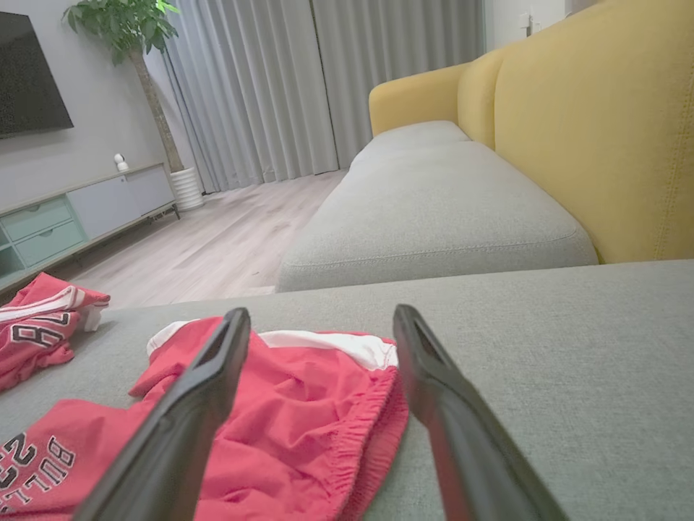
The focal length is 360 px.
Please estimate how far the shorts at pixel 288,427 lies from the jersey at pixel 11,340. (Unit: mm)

384

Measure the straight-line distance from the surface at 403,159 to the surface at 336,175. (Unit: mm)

2397

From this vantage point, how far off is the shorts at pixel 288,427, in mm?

215

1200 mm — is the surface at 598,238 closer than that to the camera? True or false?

true

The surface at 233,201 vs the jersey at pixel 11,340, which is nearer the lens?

jersey at pixel 11,340

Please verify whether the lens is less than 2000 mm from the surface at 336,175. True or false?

false

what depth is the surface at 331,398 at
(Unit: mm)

247

